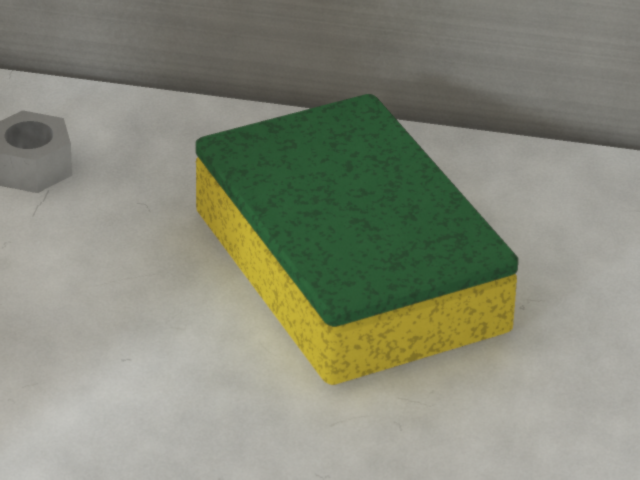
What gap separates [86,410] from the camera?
0.787 meters

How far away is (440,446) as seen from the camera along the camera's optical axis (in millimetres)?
778

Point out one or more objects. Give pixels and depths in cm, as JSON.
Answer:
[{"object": "nut", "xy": [34, 151], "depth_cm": 86.9}]

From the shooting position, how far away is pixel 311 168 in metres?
0.837

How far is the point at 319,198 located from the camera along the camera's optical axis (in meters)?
0.825

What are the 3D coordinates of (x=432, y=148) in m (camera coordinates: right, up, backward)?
(0.038, 0.031, -0.899)

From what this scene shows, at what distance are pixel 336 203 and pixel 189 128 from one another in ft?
0.329

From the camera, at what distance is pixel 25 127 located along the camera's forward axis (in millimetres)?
884

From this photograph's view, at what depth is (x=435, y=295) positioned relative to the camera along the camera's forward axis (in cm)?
79.4

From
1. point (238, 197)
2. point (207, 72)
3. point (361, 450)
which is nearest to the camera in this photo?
point (361, 450)

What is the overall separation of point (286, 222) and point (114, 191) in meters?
0.085

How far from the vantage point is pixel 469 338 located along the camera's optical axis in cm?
81.1

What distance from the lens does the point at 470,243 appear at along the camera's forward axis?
2.650 ft

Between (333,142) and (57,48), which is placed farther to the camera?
(57,48)

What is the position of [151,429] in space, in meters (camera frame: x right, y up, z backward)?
(-0.050, -0.056, -0.781)

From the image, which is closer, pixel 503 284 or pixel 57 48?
pixel 503 284

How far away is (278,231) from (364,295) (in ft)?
0.133

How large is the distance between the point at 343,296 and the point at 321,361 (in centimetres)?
2.3
